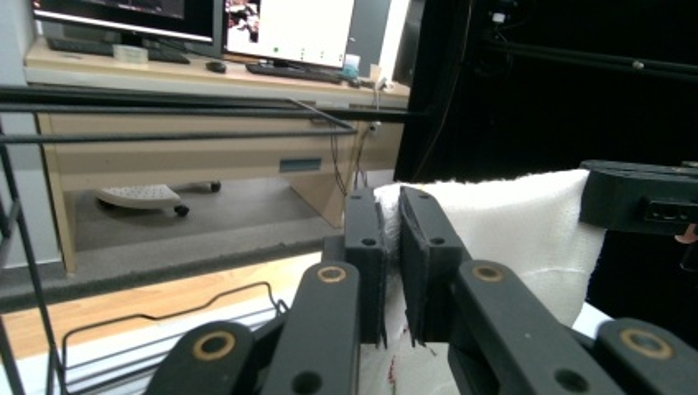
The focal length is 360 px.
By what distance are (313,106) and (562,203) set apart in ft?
4.799

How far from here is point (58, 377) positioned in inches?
12.32

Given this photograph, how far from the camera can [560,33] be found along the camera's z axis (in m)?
1.252

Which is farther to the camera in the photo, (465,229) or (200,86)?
(200,86)

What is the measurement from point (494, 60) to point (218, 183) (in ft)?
5.165

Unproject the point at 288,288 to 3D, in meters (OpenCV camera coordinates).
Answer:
(-0.088, 0.132, 0.517)

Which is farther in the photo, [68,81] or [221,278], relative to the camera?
[68,81]

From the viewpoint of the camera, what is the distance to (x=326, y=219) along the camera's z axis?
1999 mm

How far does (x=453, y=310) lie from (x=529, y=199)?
0.271 feet

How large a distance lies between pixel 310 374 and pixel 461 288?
3.3cm

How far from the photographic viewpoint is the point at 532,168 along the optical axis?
4.501 feet

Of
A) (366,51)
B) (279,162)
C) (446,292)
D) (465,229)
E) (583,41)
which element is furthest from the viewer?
(366,51)

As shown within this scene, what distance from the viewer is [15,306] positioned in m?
1.123

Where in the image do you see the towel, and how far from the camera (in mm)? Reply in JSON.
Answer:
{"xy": [511, 223], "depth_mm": 137}

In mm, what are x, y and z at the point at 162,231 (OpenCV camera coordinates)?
(-858, 153, 1628)

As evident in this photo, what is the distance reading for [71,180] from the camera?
3.864 feet

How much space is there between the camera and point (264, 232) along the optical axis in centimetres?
177.5

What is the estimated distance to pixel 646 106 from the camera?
3.488 ft
